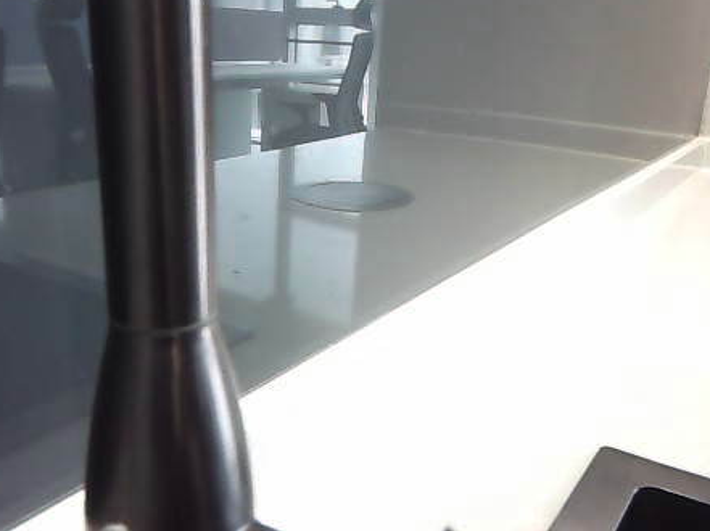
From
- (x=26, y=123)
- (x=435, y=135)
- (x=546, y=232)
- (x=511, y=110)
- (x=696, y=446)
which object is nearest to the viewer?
(x=26, y=123)

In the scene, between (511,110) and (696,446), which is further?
(511,110)

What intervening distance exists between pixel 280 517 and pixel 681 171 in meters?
0.925

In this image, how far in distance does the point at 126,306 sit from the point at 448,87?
0.337 metres

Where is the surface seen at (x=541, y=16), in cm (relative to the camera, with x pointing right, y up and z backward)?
(14.2, 19.0, -55.9)

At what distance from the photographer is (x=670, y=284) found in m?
0.671

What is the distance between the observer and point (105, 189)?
15.6cm

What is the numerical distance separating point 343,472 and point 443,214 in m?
0.189

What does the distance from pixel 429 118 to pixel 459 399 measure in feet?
0.567

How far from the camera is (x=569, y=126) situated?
658 millimetres

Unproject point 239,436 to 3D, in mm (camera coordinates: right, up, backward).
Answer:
(-29, -43, -181)

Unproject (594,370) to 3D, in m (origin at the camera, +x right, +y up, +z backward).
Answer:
(0.161, -0.071, -0.491)

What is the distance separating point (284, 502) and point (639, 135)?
68.9 centimetres

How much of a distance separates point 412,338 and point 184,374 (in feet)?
0.893

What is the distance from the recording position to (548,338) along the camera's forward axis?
0.543m

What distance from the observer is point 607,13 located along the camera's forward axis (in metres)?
0.685

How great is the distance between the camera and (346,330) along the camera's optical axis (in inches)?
15.88

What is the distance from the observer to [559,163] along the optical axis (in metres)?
0.657

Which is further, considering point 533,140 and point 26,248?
point 533,140

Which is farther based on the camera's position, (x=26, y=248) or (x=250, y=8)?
(x=250, y=8)

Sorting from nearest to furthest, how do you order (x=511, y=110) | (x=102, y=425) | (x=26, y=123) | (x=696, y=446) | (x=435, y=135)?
(x=102, y=425) < (x=26, y=123) < (x=696, y=446) < (x=435, y=135) < (x=511, y=110)

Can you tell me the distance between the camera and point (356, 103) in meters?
0.375

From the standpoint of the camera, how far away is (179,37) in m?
0.145
